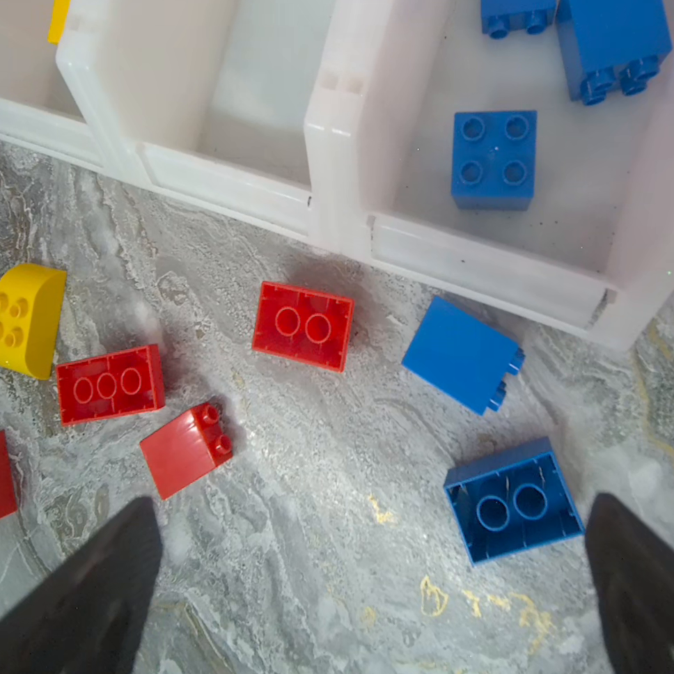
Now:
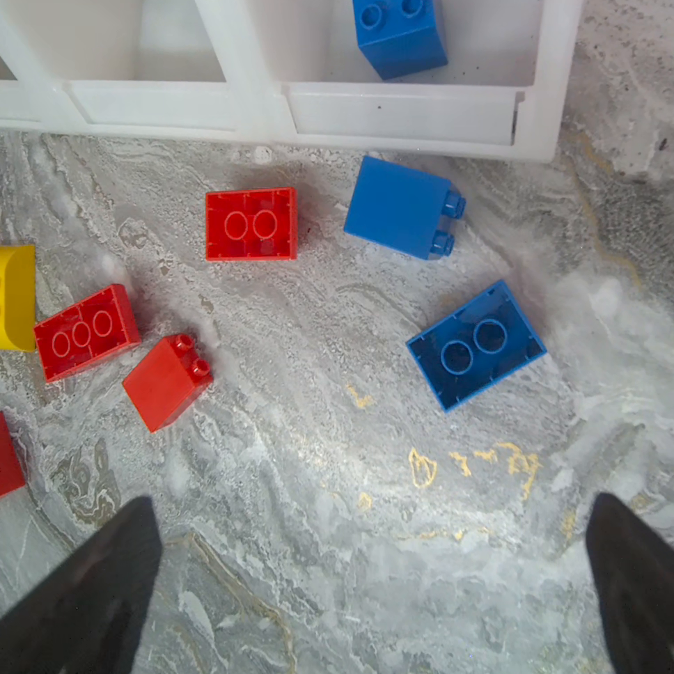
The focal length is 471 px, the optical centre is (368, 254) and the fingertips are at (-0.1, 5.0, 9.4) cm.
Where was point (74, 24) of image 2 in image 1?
[157, 85]
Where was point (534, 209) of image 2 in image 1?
[588, 374]
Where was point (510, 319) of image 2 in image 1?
[552, 490]
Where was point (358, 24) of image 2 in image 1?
[456, 173]
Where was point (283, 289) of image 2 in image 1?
[320, 385]
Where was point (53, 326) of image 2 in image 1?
[78, 369]
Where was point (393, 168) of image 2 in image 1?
[462, 316]
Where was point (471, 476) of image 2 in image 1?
[480, 618]
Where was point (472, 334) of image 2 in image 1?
[512, 494]
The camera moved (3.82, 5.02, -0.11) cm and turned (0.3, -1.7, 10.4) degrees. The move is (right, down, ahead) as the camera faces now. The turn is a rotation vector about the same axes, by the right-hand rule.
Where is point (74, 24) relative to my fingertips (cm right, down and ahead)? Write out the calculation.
Match in image 1: (157, 85)
Lens distortion: small
Without the rotation = (157, 85) rotated by (-0.3, 1.7, -10.4) degrees = (148, 129)
Parallax in y = 129 − 24 = 105 px
Pixels from centre = 129 − 254 = -125 px
Depth = (focal length × move down − pixels from centre × move ahead) ÷ parallax = (471 × 5.02 − (-125) × (-0.11)) ÷ 105 = (2364.42 − 13.75) ÷ 105 = 2350.67 ÷ 105 = 22.4 cm
Right of the camera ≈ -14.1 cm
Down from the camera ≈ -10.3 cm
From the fingertips = (right, down, depth) − fingertips = (-14.1, -10.3, 22.4) − (-0.1, 5.0, 9.4) = (-14.0, -15.3, 13.0) cm
Between the fingers? no
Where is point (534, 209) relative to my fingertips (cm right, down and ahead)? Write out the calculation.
Match in image 1: (588, 374)
Lens distortion: small, but non-square pixels can throw off triangulation
Depth by eye ≈ 20.6 cm
Right of the camera ≈ 7.3 cm
Down from the camera ≈ -1.8 cm
From the fingertips = (right, down, depth) − fingertips = (7.3, -1.8, 20.6) − (-0.1, 5.0, 9.4) = (7.4, -6.8, 11.2) cm
Between the fingers? no
